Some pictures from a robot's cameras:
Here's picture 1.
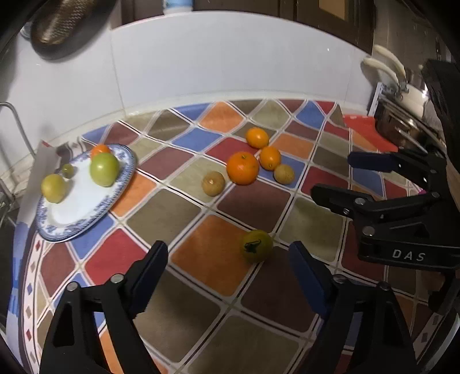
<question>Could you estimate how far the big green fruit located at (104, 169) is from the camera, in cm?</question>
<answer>19.5 cm.</answer>
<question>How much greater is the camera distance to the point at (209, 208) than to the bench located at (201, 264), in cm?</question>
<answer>4.5 cm.</answer>
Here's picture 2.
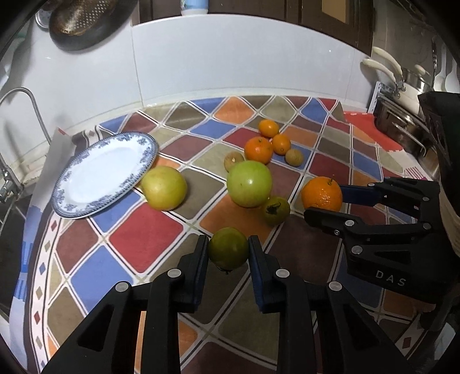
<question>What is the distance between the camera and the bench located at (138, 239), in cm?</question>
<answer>16.6 cm.</answer>
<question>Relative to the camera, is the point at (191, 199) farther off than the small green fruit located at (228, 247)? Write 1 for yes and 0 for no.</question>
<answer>1</answer>
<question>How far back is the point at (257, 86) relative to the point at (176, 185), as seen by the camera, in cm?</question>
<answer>18.4 cm.</answer>
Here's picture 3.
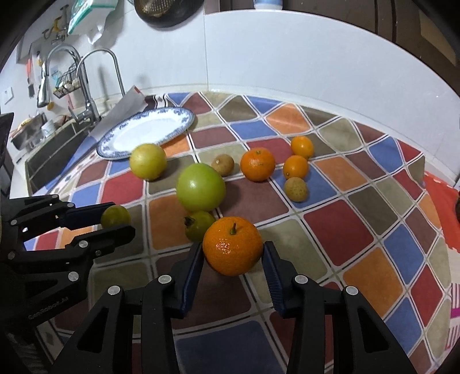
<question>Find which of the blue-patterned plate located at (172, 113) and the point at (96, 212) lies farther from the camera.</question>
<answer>The blue-patterned plate located at (172, 113).</answer>
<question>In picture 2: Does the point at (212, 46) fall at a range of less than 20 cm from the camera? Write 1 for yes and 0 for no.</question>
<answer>0</answer>
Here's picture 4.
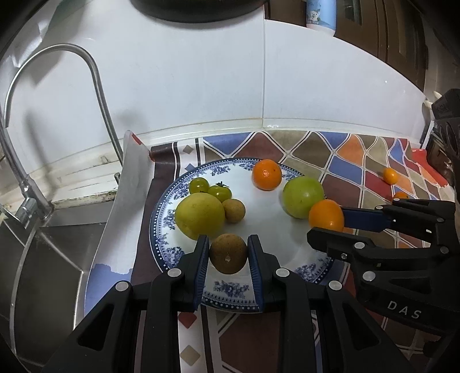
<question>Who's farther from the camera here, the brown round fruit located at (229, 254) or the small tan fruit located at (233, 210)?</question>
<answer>The small tan fruit.</answer>
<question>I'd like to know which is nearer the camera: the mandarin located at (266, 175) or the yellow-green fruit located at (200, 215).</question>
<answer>The yellow-green fruit.</answer>
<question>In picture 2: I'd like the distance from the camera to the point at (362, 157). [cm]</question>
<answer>27.7 cm.</answer>
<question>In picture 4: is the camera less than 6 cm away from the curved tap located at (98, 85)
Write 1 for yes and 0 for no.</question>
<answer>0</answer>
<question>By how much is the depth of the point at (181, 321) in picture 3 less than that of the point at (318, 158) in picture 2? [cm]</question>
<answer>15.4 cm.</answer>
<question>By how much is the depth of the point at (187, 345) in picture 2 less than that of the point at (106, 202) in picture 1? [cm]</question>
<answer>8.7 cm.</answer>
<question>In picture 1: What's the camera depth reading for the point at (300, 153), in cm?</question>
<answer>27.4 cm.</answer>
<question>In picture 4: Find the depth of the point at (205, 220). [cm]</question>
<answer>15.8 cm.</answer>
